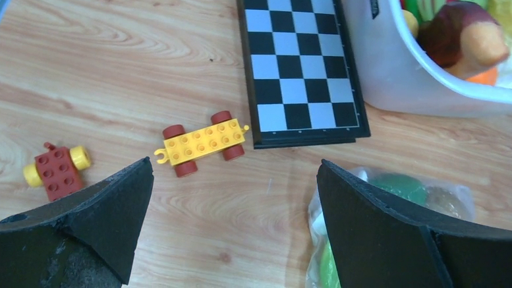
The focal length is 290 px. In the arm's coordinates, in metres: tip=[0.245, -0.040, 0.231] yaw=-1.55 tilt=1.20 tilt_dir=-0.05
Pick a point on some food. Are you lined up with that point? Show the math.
Food: at (460, 39)
Going straight down, the gripper lands at: (201, 198)
Error right in the picture: about 0.218 m
Error up in the picture: about 0.134 m
Picture right, in the arm's axes = (cos(yaw), sin(yaw)) = (cos(-1.55), sin(-1.55)) = (0.021, -1.000)
Picture up, in the arm's axes = (-sin(yaw), cos(yaw)) = (1.000, 0.021)
Move = error right * picture right + error up * picture up = 0.218 * (0.021, -1.000) + 0.134 * (1.000, 0.021) = (0.139, -0.215) m
New position = tip + move = (0.245, -0.040) + (0.139, -0.215) = (0.384, -0.255) m
Length of the move = sqrt(0.139^2 + (-0.215)^2) = 0.256 m
Lined up (within 0.02 m)? 0.256 >= 0.02, so no
